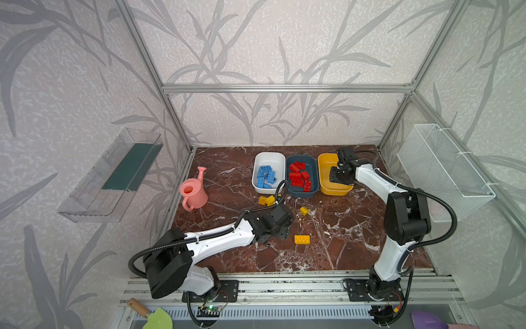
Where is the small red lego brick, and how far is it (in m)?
(305, 175), 1.061 m
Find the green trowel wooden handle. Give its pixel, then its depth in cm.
(140, 308), 70.2 cm
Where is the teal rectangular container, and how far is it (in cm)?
(311, 163), 109.1 cm
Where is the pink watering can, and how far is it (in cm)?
(196, 197), 89.1 cm
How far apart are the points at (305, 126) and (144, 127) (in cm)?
79.9
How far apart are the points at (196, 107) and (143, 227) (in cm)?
61.9
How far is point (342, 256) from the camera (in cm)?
83.3
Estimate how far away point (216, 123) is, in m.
1.146
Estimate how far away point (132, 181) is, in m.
0.621
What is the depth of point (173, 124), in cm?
108.9
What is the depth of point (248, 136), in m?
1.216
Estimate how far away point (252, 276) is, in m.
0.805
